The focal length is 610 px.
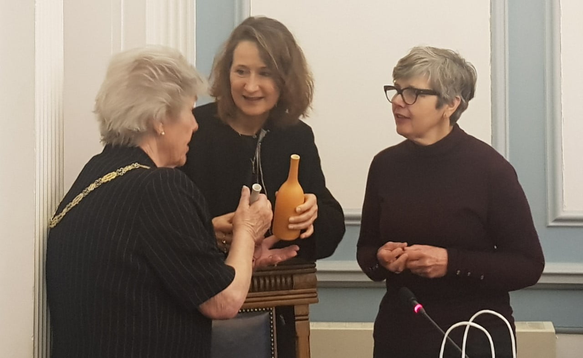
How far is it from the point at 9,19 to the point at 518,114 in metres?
1.33

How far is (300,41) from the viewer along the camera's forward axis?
179 cm

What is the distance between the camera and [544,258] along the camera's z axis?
1.72 m

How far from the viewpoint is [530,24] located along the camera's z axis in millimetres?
1745

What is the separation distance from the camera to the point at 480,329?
1458 mm

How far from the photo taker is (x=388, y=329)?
1561 mm

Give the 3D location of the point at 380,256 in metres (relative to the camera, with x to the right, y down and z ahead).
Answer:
(0.23, 0.20, 1.57)

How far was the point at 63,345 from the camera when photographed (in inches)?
44.6

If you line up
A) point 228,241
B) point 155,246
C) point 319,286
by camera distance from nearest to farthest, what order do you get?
1. point 155,246
2. point 228,241
3. point 319,286

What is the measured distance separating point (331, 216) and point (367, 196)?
4.5 inches

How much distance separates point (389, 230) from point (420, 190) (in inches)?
5.2

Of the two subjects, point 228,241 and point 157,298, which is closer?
point 157,298

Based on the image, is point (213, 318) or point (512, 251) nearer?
point (213, 318)

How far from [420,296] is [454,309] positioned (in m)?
0.09

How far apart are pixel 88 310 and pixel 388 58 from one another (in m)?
1.10

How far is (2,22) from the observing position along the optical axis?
1.09m

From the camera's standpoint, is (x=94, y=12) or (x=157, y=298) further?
(x=94, y=12)

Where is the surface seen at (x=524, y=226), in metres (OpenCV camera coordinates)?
(0.57, 0.12, 1.50)

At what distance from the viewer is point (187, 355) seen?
112cm

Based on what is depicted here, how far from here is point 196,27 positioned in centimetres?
186

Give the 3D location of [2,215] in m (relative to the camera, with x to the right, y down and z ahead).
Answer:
(-0.52, 0.07, 1.09)

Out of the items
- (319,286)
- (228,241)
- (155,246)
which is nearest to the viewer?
(155,246)

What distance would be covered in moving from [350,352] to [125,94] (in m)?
1.01
